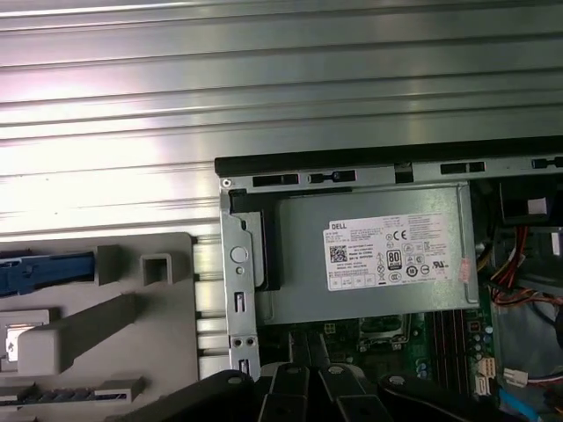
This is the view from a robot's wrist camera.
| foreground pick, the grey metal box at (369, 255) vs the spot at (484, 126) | the grey metal box at (369, 255) |
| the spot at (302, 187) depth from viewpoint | 0.205 m |
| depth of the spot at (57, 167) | 0.372 m |
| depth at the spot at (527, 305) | 0.369 m |
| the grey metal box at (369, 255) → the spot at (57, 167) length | 0.344 m |
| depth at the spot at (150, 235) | 0.366 m |
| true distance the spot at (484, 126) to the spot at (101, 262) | 0.424 m |
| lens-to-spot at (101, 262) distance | 0.331 m |
